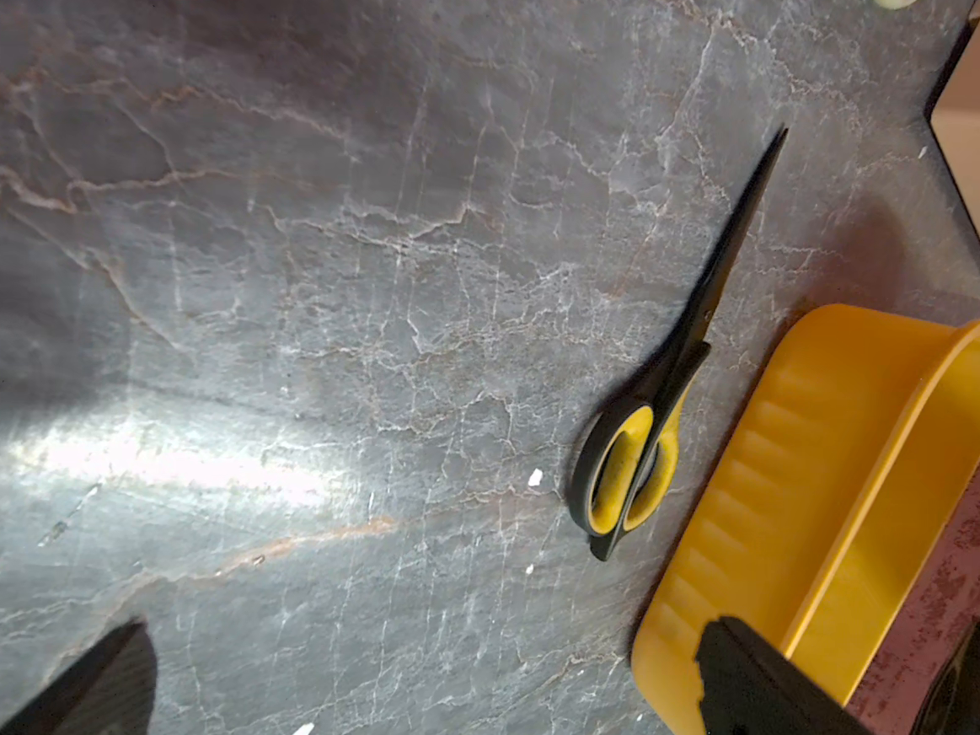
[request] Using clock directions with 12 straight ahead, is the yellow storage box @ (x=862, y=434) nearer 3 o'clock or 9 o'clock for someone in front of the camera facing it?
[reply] 9 o'clock.
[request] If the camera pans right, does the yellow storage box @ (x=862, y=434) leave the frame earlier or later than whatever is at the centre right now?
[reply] Later.
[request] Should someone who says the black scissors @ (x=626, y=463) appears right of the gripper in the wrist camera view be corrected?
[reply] No.
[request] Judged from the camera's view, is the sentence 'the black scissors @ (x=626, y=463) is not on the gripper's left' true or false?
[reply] True.
